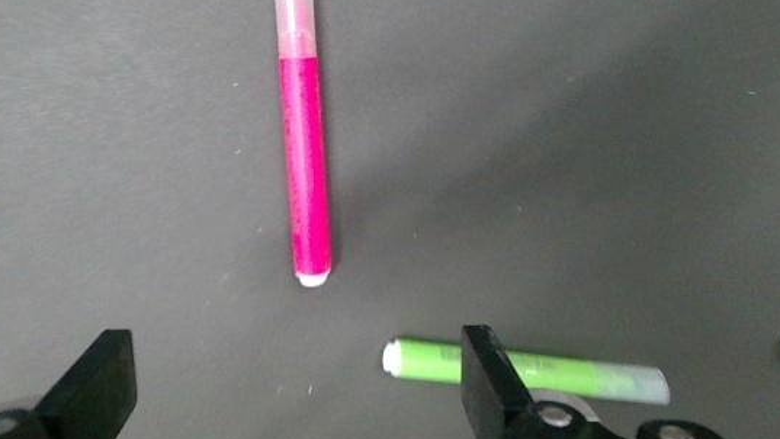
Does the end effector need a leftward or rightward shift to align with the light-green marker @ [413, 359]?

Right

How far forward, along the gripper's axis, is the pink marker @ [299, 98] from the tips of the jaws?

7.4 cm

Which way and how far, horizontally and vertically, to line the fingers up with the pink marker @ [299, 98]?

Left 0.4 cm, up 7.8 cm

How far ahead of the fingertips, in the direction they point, is the light-green marker @ [413, 359]?

8.8 cm

